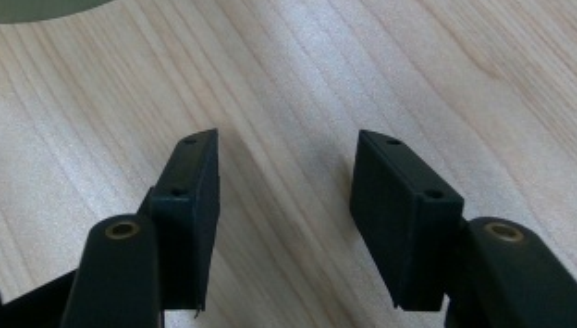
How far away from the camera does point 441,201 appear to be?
0.071 metres

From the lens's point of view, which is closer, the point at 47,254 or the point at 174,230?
the point at 174,230

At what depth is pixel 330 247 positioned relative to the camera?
0.366 ft

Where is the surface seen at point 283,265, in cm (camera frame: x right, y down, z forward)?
(-0.2, 2.7, 11.0)

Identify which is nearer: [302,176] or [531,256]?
[531,256]

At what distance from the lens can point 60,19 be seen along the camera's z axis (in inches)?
4.63

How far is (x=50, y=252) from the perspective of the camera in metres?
0.106

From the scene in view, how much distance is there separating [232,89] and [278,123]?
0.017 meters

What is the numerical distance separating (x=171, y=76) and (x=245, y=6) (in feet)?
0.105

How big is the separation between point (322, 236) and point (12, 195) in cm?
8.9

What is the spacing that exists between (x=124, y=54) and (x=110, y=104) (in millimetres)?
16

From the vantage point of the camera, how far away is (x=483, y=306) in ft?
0.204

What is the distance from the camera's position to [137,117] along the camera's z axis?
114mm

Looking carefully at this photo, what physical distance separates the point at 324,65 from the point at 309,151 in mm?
27

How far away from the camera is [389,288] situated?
8.2 centimetres

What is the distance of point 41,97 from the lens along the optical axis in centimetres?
11.3

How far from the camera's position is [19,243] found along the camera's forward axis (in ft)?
0.346

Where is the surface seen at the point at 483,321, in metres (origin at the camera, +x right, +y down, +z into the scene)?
(0.030, 0.024, 0.067)

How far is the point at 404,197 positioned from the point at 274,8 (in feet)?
0.251

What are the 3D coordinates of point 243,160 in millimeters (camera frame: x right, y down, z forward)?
(-13, -1, 114)
